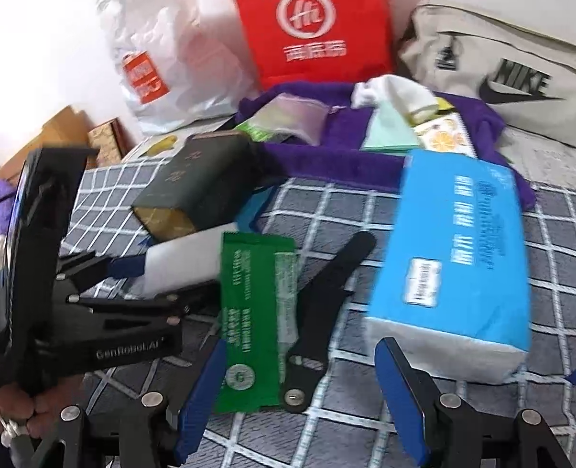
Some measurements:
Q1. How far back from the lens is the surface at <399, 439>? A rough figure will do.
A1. 13cm

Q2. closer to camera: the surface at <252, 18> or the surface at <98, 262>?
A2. The surface at <98, 262>

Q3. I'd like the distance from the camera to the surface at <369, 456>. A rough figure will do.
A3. 12cm

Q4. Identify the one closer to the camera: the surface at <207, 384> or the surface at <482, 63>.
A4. The surface at <207, 384>

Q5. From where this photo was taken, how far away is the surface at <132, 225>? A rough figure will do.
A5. 33cm

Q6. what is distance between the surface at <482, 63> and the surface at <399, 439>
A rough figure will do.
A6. 44cm

